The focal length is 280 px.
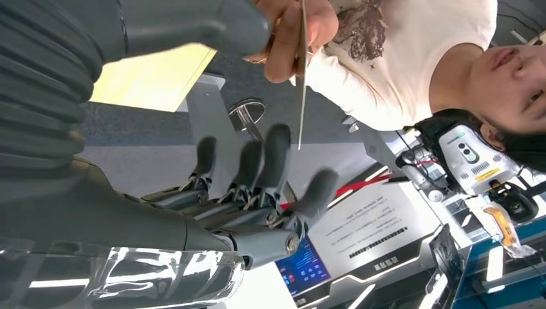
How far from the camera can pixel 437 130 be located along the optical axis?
164.5 cm

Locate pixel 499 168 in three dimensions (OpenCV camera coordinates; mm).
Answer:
(1217, 58, 1471)

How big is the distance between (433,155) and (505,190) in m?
0.410

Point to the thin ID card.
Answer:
(301, 77)

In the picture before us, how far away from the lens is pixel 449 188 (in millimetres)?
1725

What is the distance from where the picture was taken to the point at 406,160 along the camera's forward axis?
1756 mm

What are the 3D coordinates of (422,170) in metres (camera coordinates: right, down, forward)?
(0.955, 0.077, 1.760)

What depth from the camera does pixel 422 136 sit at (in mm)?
1718

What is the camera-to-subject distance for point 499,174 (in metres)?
1.483

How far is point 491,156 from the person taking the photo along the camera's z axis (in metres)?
1.479

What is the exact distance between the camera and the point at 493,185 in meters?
1.543

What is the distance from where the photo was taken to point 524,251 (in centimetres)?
143.9
